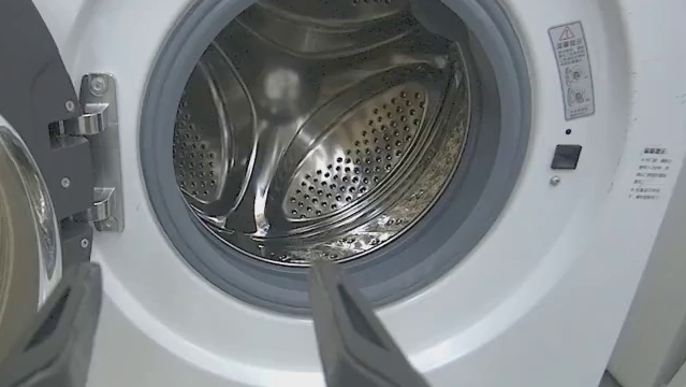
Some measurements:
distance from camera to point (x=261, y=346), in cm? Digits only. 52.3
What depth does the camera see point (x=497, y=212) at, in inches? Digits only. 20.8
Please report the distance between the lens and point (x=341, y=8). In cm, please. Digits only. 74.0
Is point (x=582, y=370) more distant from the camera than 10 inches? yes
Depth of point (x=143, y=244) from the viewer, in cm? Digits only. 46.5
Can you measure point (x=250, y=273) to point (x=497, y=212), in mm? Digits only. 237
